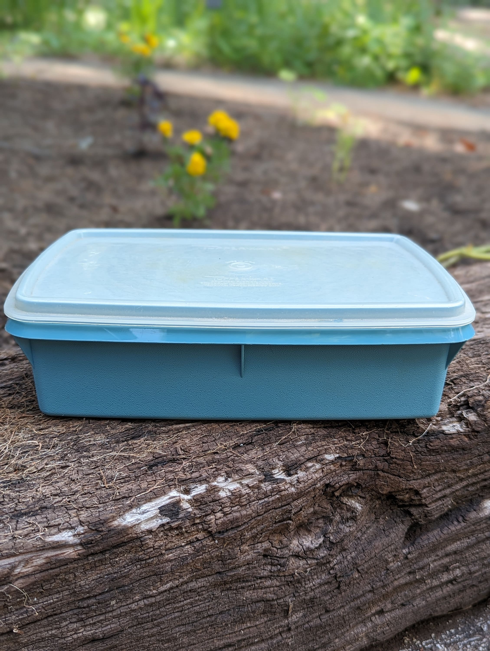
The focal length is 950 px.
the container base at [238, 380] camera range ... 53.0 centimetres
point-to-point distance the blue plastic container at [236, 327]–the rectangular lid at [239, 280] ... 4.5 centimetres
